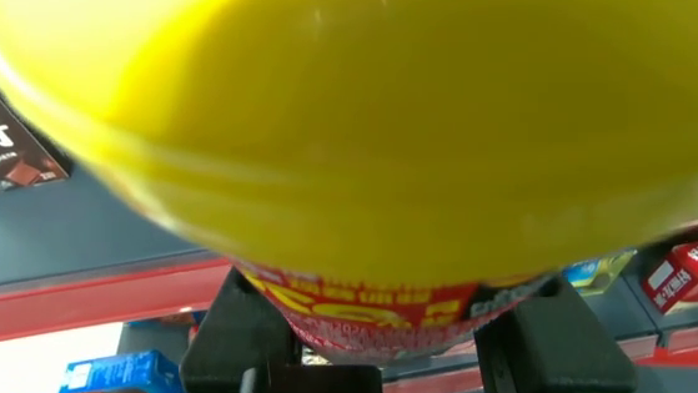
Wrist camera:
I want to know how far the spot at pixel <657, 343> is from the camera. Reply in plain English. 654 mm from the camera.
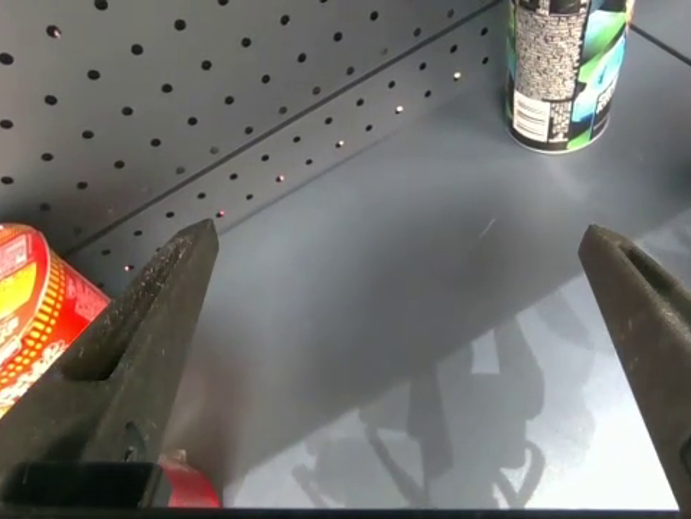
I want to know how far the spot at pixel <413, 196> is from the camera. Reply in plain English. 306 mm from the camera.
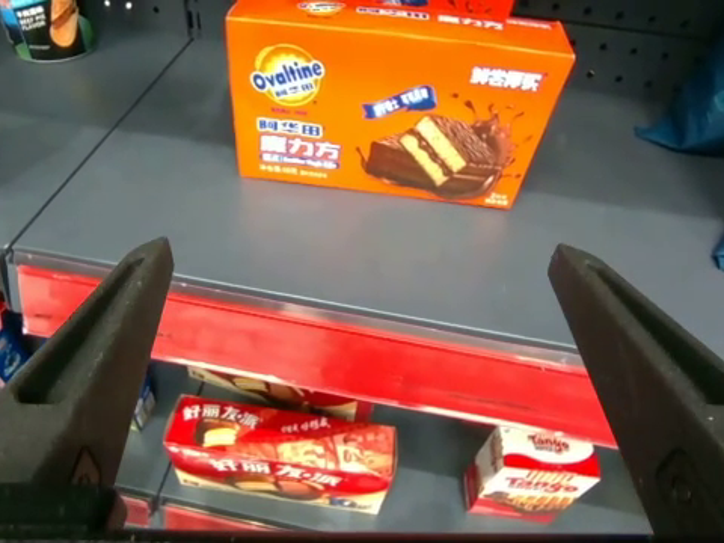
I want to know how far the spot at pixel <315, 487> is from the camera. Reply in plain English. 543 mm from the camera.
